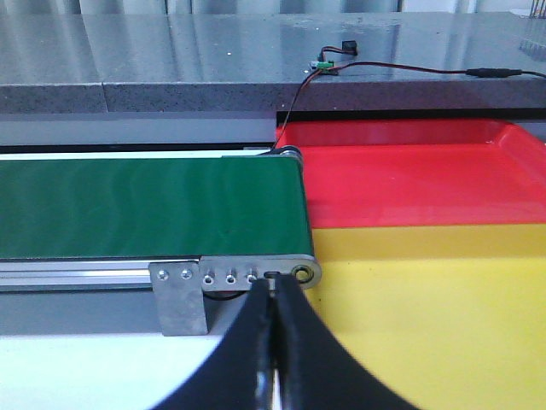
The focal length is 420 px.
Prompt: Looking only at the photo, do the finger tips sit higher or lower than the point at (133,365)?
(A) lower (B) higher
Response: B

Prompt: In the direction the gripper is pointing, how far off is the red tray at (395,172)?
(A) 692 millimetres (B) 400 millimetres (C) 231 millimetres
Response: B

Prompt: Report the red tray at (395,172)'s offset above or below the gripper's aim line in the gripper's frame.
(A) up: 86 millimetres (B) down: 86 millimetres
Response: B

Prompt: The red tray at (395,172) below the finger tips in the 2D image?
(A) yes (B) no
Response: B

